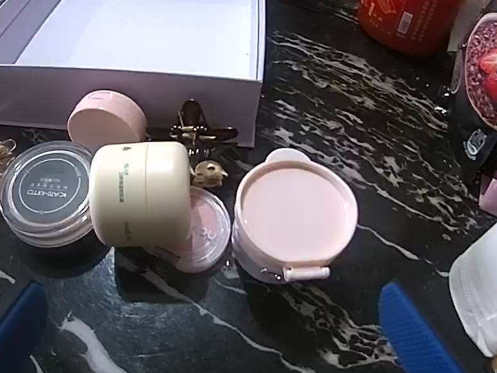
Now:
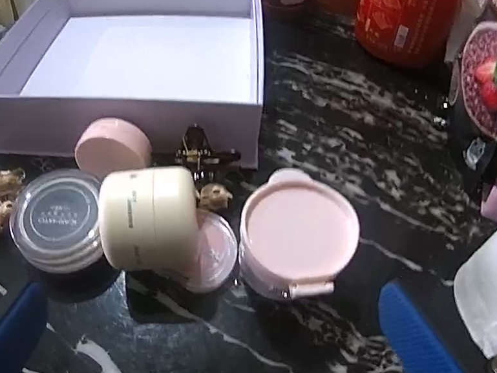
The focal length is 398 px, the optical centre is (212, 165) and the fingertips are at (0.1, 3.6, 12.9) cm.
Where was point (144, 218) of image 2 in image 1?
[135, 193]
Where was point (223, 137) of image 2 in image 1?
[220, 113]
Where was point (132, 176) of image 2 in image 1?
[125, 150]
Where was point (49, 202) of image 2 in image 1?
[39, 174]
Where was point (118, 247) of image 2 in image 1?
[108, 222]
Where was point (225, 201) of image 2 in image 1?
[220, 179]
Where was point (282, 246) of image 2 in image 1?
[277, 228]
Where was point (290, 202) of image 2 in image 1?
[287, 183]
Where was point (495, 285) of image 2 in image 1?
[492, 279]
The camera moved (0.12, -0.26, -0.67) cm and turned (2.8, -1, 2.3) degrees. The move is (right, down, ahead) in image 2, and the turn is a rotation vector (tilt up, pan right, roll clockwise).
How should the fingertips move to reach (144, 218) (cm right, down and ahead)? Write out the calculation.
Same point in image 1: (135, 193)
Lens distortion: small
Corrected for the turn = (135, 193) rotated by (-2.8, 1, -2.3) degrees = (143, 215)
Disparity in y = 215 - 218 = -3 px, too small to triangulate
Estimated depth ≈ 18.5 cm
Right of the camera = (x - centre x) × depth / focal length = (144 - 212) × 18.5 / 398 = -3.2 cm
Down from the camera = (y - centre y) × depth / focal length = (218 - 165) × 18.5 / 398 = 2.5 cm
Offset = (right, down, depth) - fingertips = (-3.2, 2.5, 18.5) - (0.1, 3.6, 12.9) = (-3.3, -1.1, 5.6) cm
Is that point where the fingertips would close? no
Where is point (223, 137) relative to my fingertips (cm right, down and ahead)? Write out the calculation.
Same point in image 1: (220, 113)
Lens distortion: small
Corrected for the turn = (220, 113) rotated by (-2.8, 1, -2.3) degrees = (225, 132)
Disparity in y = 132 - 137 = -5 px, too small to triangulate
Estimated depth ≈ 26.4 cm
Right of the camera = (x - centre x) × depth / focal length = (223 - 212) × 26.4 / 398 = 0.7 cm
Down from the camera = (y - centre y) × depth / focal length = (137 - 165) × 26.4 / 398 = -1.9 cm
Offset = (right, down, depth) - fingertips = (0.7, -1.9, 26.4) - (0.1, 3.6, 12.9) = (0.6, -5.5, 13.5) cm
Is that point where the fingertips would close? no
